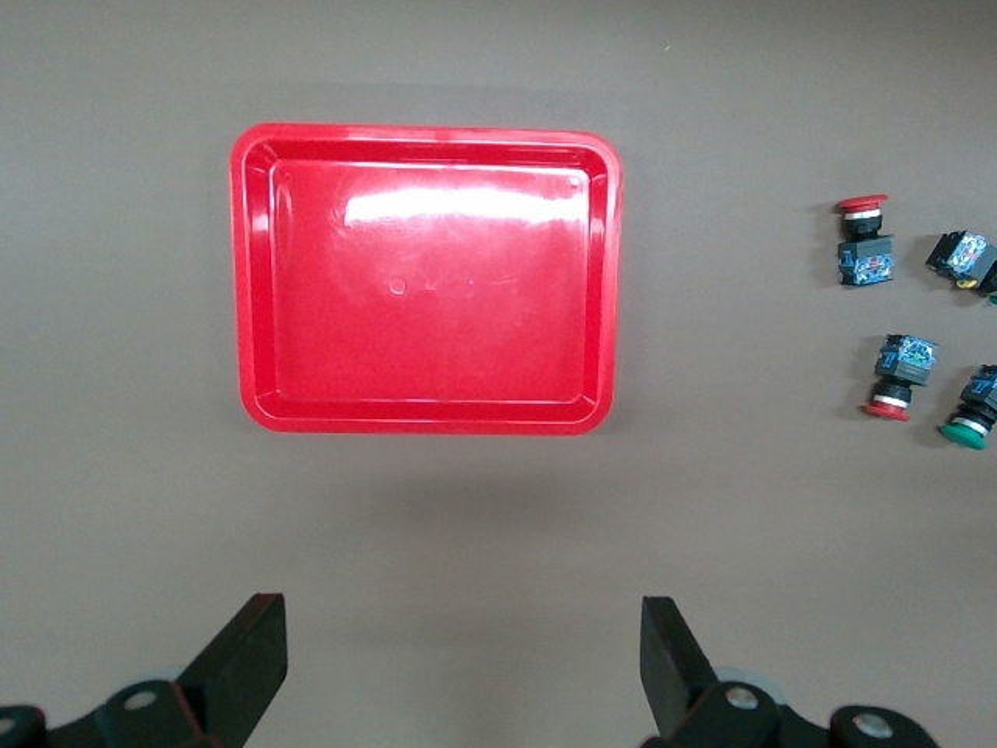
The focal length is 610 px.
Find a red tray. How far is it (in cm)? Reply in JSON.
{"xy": [426, 276], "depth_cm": 54.9}
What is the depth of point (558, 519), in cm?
59.0
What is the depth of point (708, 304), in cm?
56.5
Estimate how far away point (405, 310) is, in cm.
55.3
